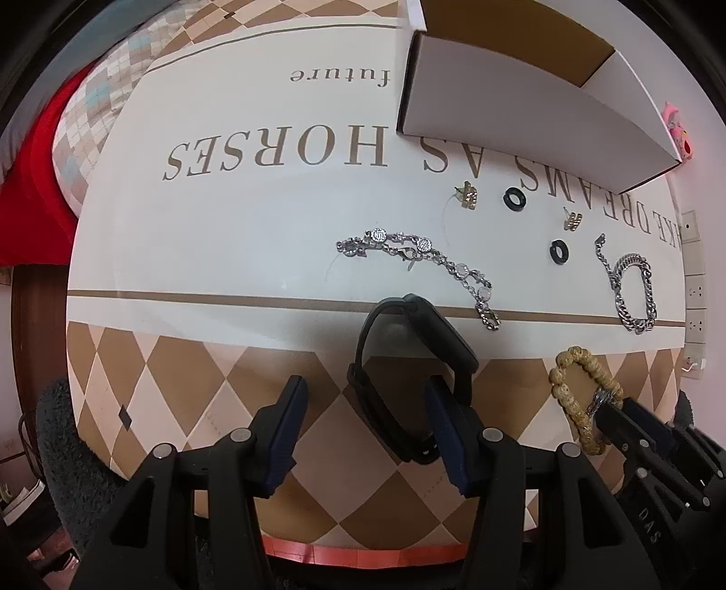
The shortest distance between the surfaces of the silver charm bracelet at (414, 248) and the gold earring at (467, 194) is 1.1 in.
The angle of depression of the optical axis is 86 deg.
